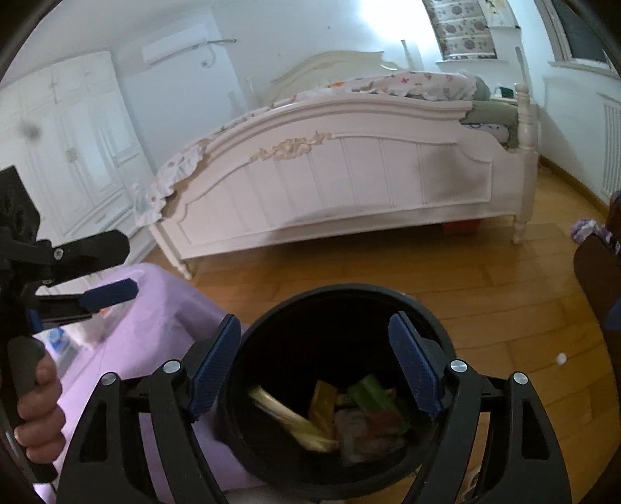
### What is the distance between the camera and pixel x=429, y=254, in metres? No need to be exact. Digits only.
0.97

### I want to know how far the black bin at x=440, y=332 is from the camera. Give it in metres. No need to be exact. Digits only.
0.23

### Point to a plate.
Plate not visible

